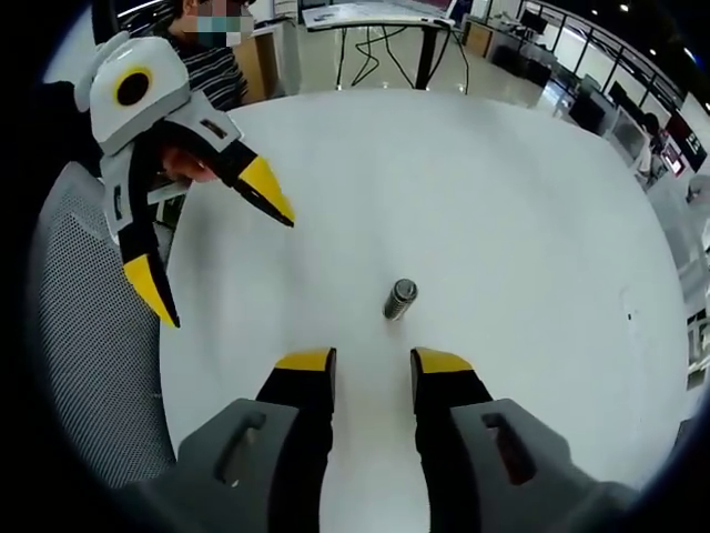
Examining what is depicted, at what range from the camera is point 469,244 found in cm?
22.3

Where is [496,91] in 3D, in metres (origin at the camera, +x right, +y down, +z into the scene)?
(1.561, -1.938, 1.923)

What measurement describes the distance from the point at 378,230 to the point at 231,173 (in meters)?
0.142

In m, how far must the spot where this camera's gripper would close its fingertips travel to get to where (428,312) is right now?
0.081

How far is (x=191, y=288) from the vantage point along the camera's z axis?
0.184m

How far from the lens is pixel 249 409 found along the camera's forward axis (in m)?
0.058

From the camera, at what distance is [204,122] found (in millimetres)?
117

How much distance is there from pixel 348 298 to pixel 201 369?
5.79 inches

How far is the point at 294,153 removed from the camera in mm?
277

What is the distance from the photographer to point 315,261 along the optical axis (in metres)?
0.205

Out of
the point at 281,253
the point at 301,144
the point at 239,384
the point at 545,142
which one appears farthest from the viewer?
the point at 545,142

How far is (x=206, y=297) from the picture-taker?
181mm

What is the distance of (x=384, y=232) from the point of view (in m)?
0.224

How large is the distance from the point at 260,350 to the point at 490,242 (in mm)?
244

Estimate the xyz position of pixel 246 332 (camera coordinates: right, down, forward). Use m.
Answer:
(-0.096, 0.062, 0.170)

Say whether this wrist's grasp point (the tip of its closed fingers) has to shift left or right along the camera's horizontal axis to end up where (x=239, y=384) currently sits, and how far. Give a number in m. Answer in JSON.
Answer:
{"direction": "left", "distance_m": 0.103}

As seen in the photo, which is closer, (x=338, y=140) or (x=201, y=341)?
(x=201, y=341)

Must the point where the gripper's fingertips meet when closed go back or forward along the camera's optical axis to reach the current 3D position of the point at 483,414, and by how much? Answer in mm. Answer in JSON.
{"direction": "back", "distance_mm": 75}

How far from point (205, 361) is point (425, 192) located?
279 mm

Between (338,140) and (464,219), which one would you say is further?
(338,140)

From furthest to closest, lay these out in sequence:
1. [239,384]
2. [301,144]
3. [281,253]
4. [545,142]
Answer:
[545,142], [301,144], [281,253], [239,384]

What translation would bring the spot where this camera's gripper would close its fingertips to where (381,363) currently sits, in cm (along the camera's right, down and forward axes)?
(0.9, 1.9, 4.0)

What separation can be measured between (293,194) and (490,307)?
0.754ft

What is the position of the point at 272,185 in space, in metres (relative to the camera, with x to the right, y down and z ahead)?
(-0.057, -0.045, 0.136)

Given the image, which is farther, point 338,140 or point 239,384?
point 338,140

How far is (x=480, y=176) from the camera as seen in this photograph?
0.274 meters

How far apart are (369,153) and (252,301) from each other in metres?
0.220
